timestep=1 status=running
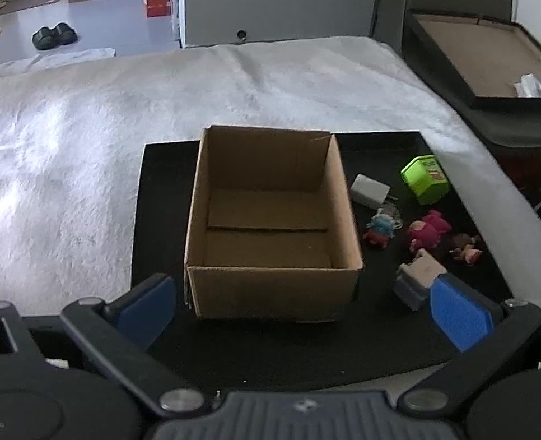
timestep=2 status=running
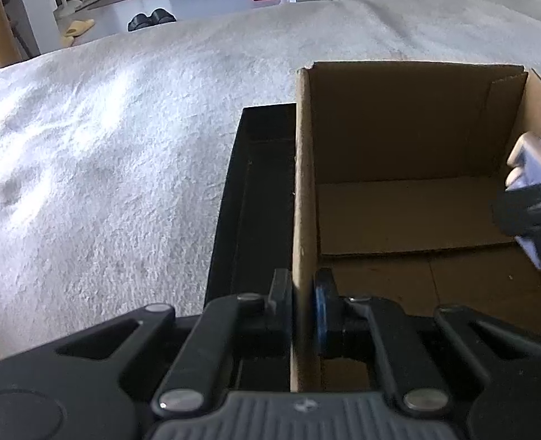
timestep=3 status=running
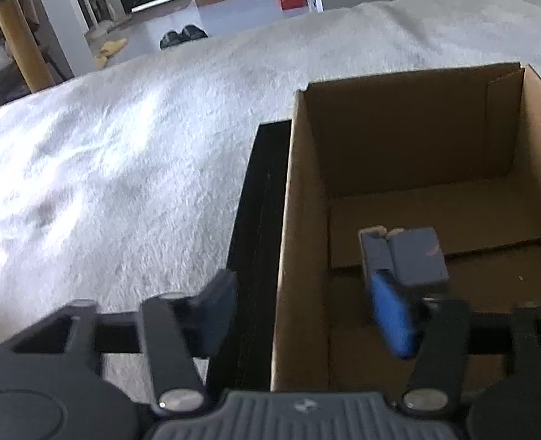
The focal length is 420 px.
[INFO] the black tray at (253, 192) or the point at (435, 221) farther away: The black tray at (253, 192)
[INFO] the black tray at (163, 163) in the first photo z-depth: 55.2 cm
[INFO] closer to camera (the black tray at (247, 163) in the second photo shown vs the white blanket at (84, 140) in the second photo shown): The black tray
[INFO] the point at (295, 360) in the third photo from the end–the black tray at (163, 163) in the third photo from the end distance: 31.7 cm
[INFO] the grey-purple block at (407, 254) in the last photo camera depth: 20.7 cm
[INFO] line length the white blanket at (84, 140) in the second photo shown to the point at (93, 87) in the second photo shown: 15.1 cm
